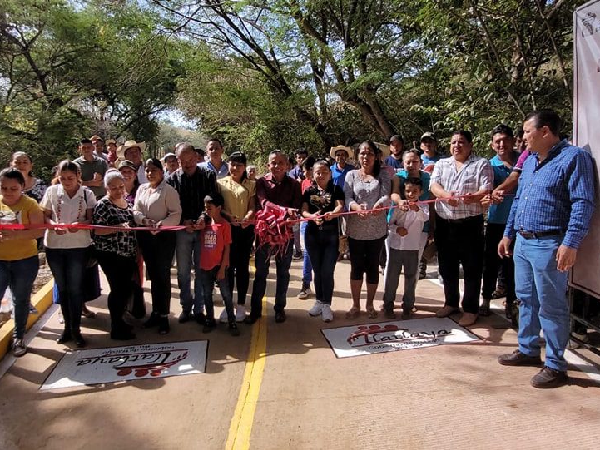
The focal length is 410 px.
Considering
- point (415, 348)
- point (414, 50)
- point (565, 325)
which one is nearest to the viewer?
point (565, 325)

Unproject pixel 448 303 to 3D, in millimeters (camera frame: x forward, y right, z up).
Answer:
(4903, 1726, -911)

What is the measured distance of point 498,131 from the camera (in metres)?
4.74

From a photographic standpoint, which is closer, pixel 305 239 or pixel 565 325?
pixel 565 325

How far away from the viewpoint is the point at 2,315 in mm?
4817

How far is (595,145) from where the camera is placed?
332 cm

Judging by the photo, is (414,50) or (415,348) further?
(414,50)

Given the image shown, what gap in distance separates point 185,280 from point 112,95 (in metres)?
20.3

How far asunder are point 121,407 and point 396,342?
2614mm

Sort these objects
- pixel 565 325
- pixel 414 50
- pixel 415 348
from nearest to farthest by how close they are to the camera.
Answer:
1. pixel 565 325
2. pixel 415 348
3. pixel 414 50

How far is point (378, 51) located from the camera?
35.8 feet

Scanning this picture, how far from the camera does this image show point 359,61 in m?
10.5

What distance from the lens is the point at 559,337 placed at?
334cm

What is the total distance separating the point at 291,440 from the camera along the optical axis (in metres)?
2.77

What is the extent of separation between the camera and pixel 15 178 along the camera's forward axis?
3796 millimetres

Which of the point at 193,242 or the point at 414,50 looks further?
the point at 414,50

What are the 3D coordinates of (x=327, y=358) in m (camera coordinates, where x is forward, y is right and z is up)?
(3.91, 0.25, -1.27)

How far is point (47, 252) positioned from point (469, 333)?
4412 millimetres

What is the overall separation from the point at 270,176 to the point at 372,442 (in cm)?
287

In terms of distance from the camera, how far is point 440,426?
2872 millimetres

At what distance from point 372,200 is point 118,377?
3.11m

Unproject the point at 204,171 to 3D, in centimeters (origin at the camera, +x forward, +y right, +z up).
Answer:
(457, -108, 60)

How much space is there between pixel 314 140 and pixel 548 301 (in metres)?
12.0
